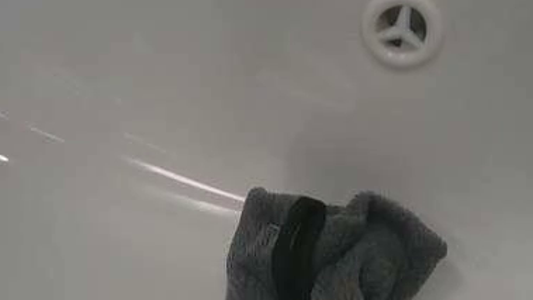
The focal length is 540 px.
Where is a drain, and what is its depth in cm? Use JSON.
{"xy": [401, 21], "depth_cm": 18.1}
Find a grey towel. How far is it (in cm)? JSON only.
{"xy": [379, 275], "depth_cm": 18.6}
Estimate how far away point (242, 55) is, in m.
0.208
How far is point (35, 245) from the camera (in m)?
0.272
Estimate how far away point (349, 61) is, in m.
0.195
